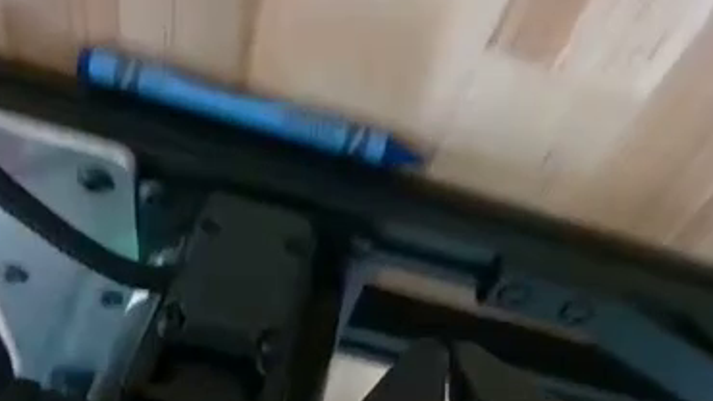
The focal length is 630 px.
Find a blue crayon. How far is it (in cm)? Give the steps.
Location: (108, 70)
Endpoints: (80, 61), (420, 161)
Size in pixels = √((420 - 80)² + (161 - 61)²) = 354 px
Real size ≈ 9.1 cm
Depth = focal length · real size / size in pixels = 630 · 9.1 / 354 = 16.2 cm
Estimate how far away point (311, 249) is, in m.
0.161
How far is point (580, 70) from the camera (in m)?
0.152
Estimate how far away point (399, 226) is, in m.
0.169
